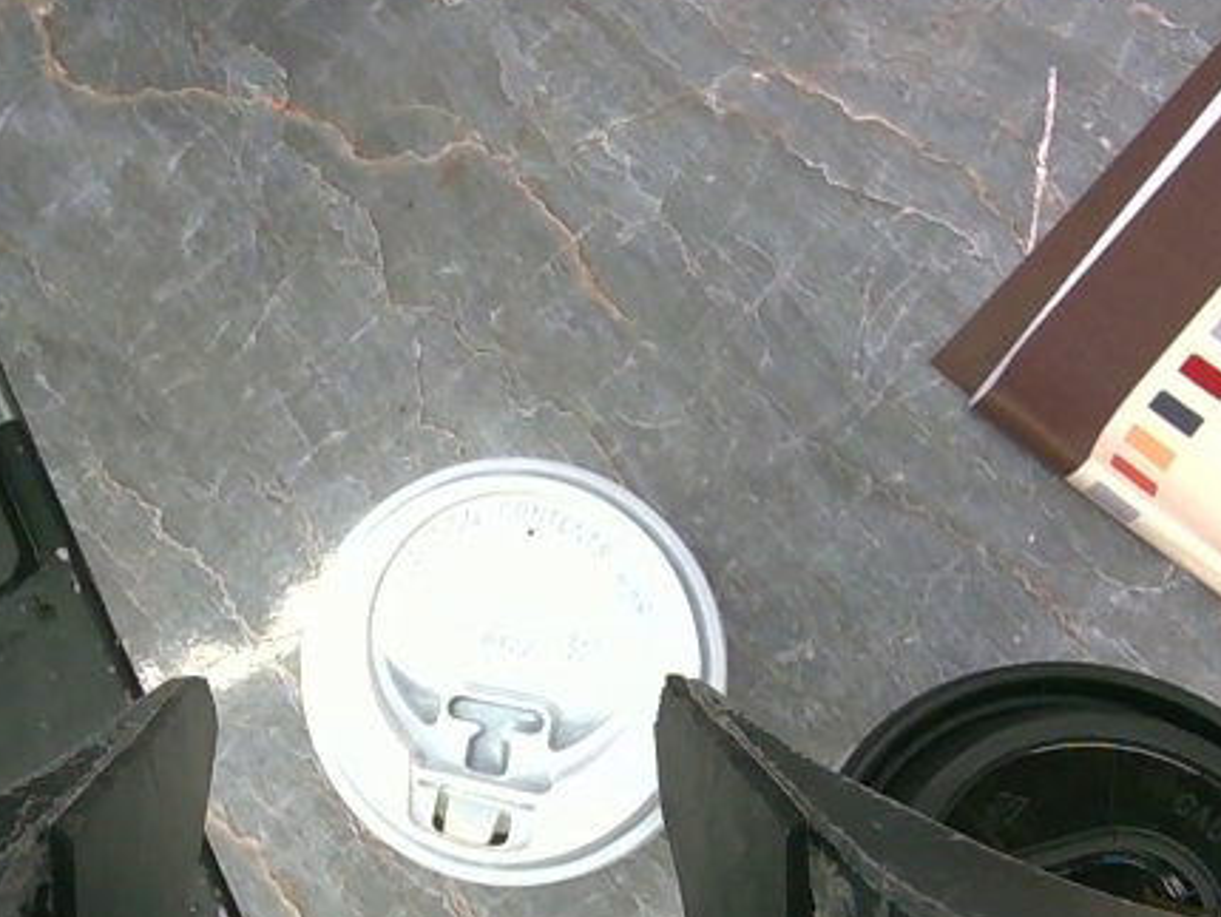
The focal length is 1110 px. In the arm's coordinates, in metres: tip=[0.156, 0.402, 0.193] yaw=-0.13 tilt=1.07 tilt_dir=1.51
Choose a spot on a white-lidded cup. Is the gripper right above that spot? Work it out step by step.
White-lidded cup: at (512, 634)
Where the gripper would land: (489, 726)
Offset right in the image: about 0.005 m
Offset up in the image: about 0.019 m
Image right, in the arm's axes = (cos(yaw), sin(yaw)) = (cos(-0.13), sin(-0.13)) = (0.992, -0.130)
Image up, in the arm's axes = (-sin(yaw), cos(yaw)) = (0.130, 0.992)
Move = offset right * image right + offset up * image up = 0.005 * (0.992, -0.130) + 0.019 * (0.130, 0.992) = (0.007, 0.018) m
Goal = tip + move = (0.156, 0.402) + (0.007, 0.018) = (0.163, 0.420) m
Distance to move = sqrt(0.007^2 + 0.018^2) = 0.019 m
Lined up (within 0.02 m)? 0.019 < 0.02, so yes
